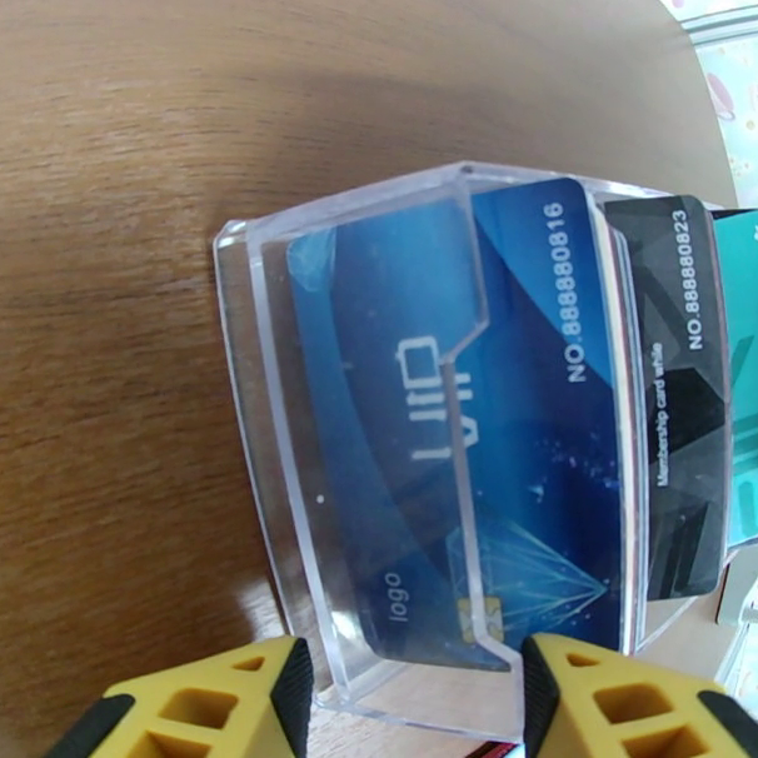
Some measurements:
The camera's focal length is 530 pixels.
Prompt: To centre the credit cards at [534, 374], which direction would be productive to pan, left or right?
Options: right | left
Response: right

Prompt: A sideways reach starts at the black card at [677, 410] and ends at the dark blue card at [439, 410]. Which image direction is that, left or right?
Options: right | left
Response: left

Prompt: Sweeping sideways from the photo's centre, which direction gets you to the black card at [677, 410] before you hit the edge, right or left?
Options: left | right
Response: right

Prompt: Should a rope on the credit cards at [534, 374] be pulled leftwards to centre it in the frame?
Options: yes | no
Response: yes

